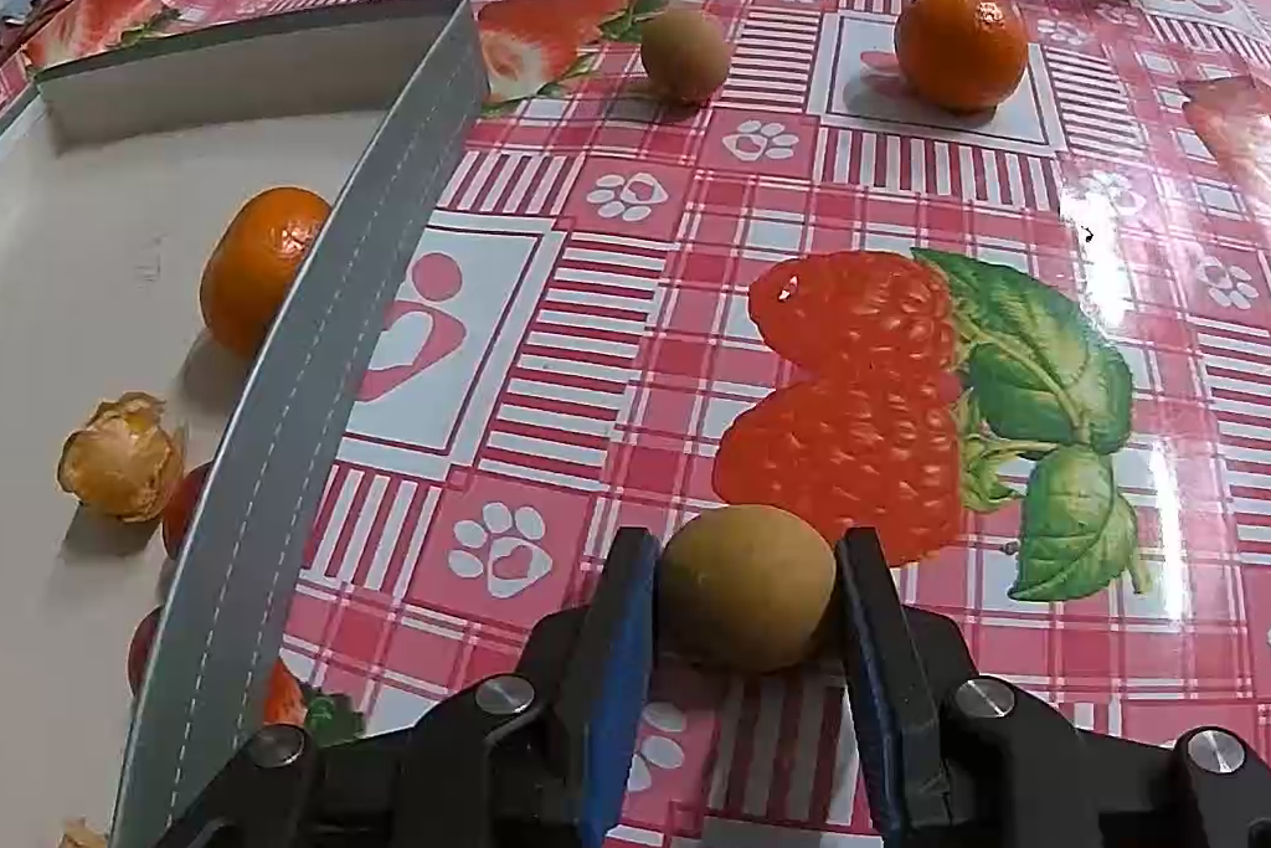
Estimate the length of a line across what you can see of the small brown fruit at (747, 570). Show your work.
True size: about 2.5 cm
Opposite edges: (731, 667), (758, 505)
Size in pixels = sqrt((758 - 731)^2 + (667 - 505)^2) = 164 px
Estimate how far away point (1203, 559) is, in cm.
12.7
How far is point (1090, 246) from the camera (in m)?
0.177
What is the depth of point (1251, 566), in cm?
12.5
